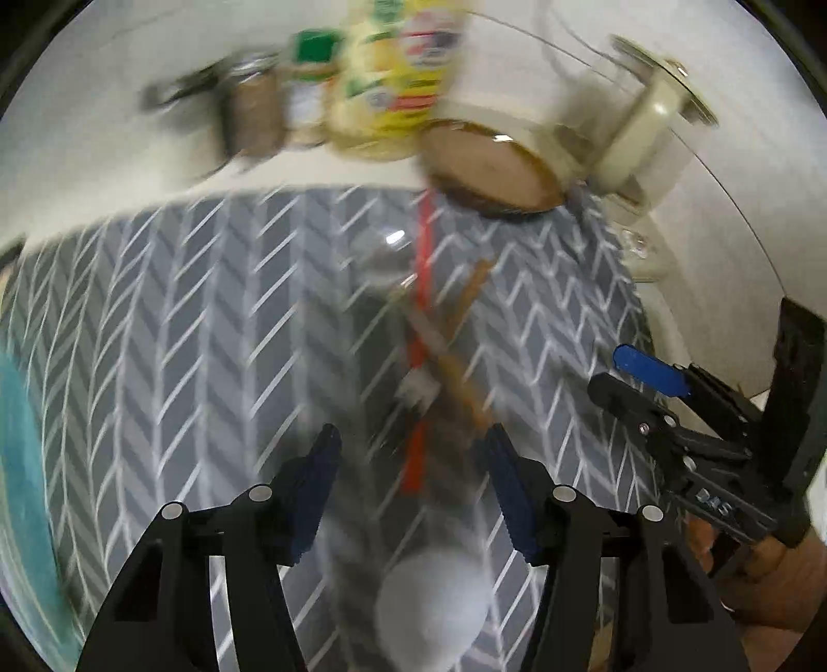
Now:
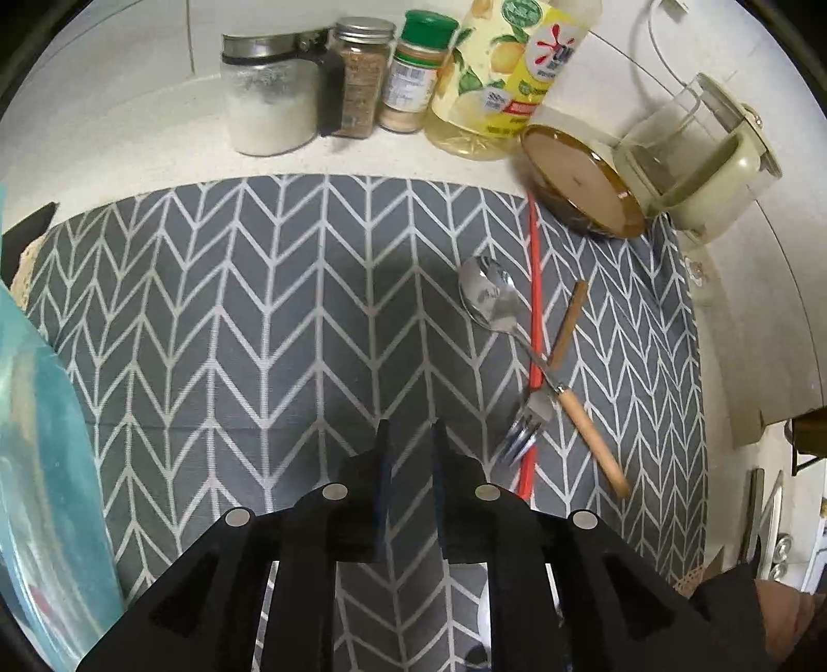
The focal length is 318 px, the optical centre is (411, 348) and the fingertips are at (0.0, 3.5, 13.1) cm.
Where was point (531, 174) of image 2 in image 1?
[434, 166]
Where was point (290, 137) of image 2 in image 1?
[203, 165]
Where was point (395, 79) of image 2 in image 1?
[291, 97]
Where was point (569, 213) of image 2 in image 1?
[470, 197]
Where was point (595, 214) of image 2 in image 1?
[502, 194]
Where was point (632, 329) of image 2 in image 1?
[557, 307]
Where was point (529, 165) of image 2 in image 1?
[431, 158]
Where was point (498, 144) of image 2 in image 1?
[399, 143]
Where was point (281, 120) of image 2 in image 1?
[193, 150]
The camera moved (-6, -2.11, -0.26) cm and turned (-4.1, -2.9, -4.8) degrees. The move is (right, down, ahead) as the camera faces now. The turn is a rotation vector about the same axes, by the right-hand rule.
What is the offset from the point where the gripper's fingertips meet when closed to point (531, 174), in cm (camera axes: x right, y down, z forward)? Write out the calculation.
In image 1: (434, 166)
Lens distortion: too large to triangulate
Depth: about 21.9 cm
Right of the camera: about 9.8 cm
Down from the camera: about -14.3 cm
From the fingertips = (right, down, depth) - fingertips = (9.8, -14.3, 21.9) - (0.0, 3.5, 13.1) = (9.8, -17.8, 8.8) cm
Between the fingers? no
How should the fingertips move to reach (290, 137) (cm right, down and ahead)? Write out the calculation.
In image 1: (203, 165)
Lens distortion: too large to triangulate
Depth: about 18.6 cm
Right of the camera: about -9.0 cm
Down from the camera: about -15.7 cm
From the fingertips = (right, down, depth) - fingertips = (-9.0, -15.7, 18.6) - (0.0, 3.5, 13.1) = (-9.0, -19.2, 5.5) cm
Between the fingers? no
